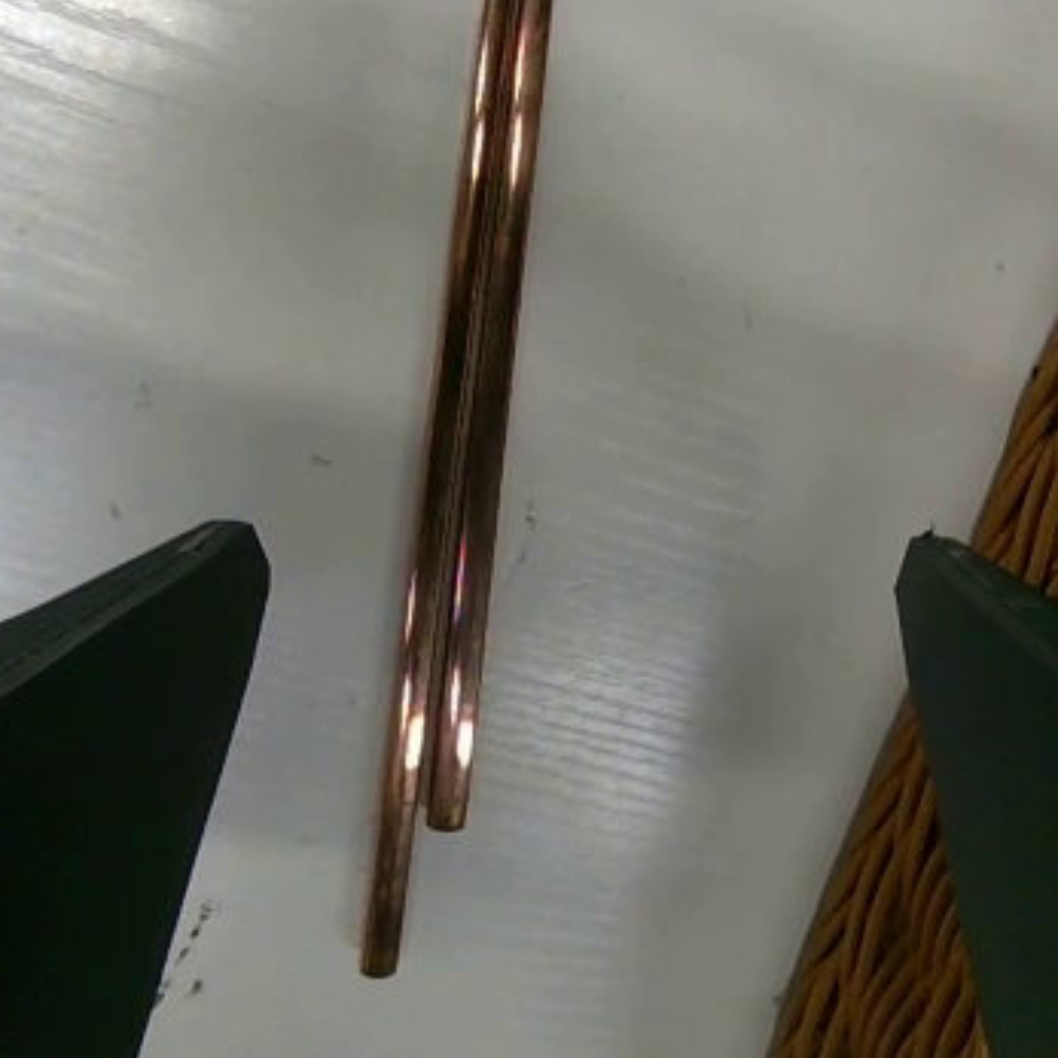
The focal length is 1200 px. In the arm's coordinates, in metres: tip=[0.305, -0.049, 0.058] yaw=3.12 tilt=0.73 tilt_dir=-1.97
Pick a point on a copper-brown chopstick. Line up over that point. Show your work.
Copper-brown chopstick: at (431, 550)
Where the gripper would land: (493, 469)
Gap right in the picture: about -0.010 m
Gap up in the picture: about -0.013 m
Picture right, in the arm's axes = (cos(yaw), sin(yaw)) = (cos(3.12), sin(3.12)) = (-1.000, 0.022)
Picture up, in the arm's axes = (-sin(yaw), cos(yaw)) = (-0.022, -1.000)
Move = gap right * picture right + gap up * picture up = -0.010 * (-1.000, 0.022) + (-0.013) * (-0.022, -1.000) = (0.010, 0.013) m
Goal = tip + move = (0.305, -0.049) + (0.010, 0.013) = (0.315, -0.036) m
Length of the move = sqrt(0.010^2 + 0.013^2) = 0.016 m
Lined up before moving (within 0.02 m)? 0.016 < 0.02, so yes
